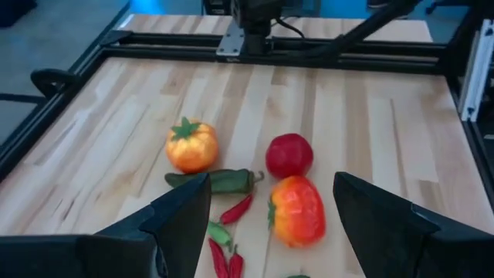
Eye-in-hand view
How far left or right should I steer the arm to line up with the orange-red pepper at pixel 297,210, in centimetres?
It comes to 4 centimeters right.
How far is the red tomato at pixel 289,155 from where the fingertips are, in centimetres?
roughly 22 centimeters
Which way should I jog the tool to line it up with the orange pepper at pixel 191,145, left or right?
I'm going with left.
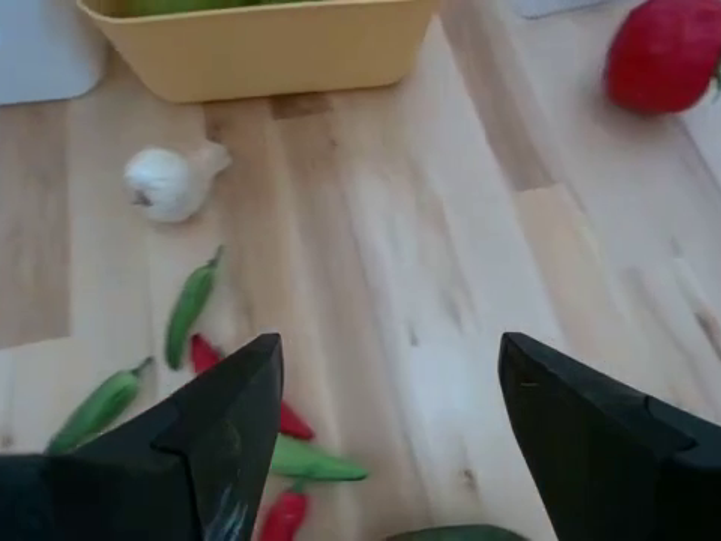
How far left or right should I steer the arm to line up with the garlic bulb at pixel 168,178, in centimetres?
It comes to 11 centimeters left.
